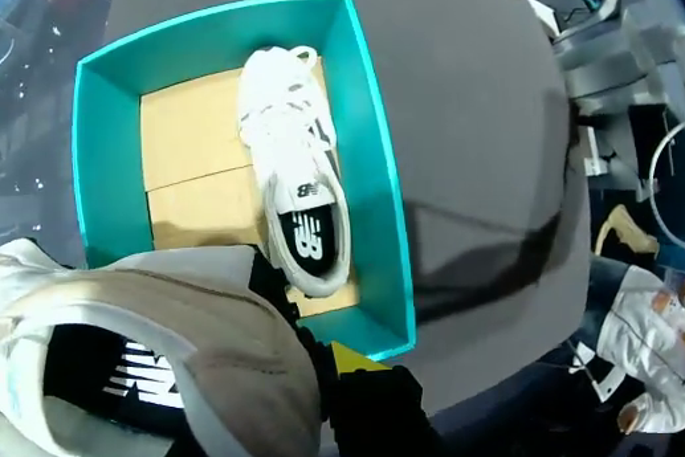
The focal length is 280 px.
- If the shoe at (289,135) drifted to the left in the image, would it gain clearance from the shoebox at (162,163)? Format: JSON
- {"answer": "no"}
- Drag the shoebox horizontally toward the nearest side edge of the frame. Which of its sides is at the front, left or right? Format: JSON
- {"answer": "left"}
